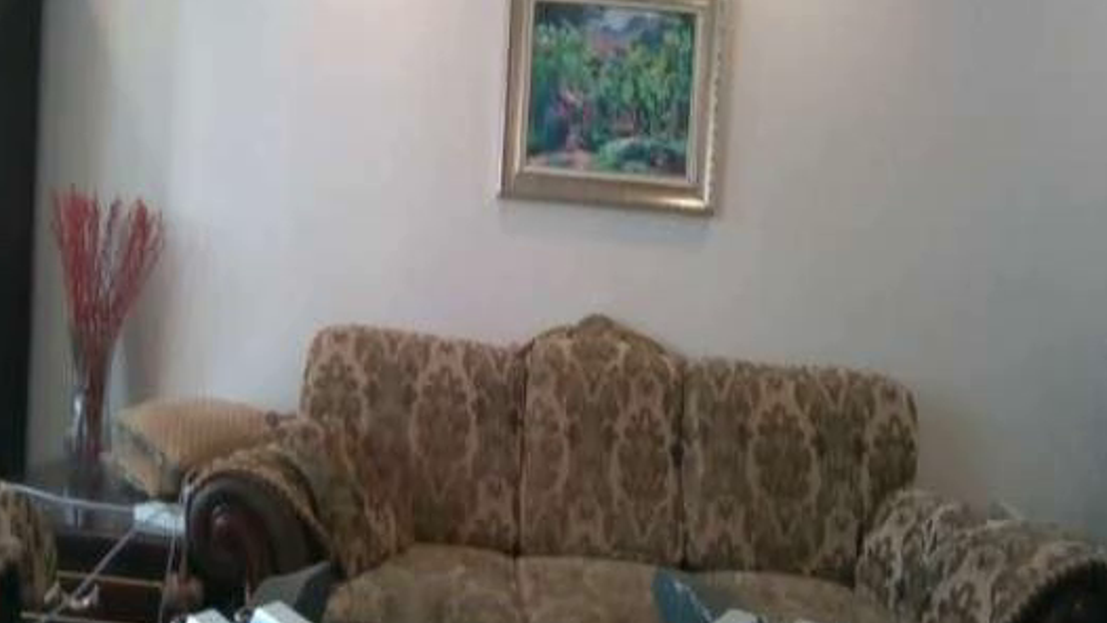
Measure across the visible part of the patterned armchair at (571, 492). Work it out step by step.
True span ≈ 209.6 cm
Opposite edges: (209, 466), (1044, 526)
Span in the image = sqrt((1044 - 209)^2 + (526 - 466)^2) = 837 px
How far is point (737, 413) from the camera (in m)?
2.21
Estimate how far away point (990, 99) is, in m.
2.47
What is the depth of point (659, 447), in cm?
222.5
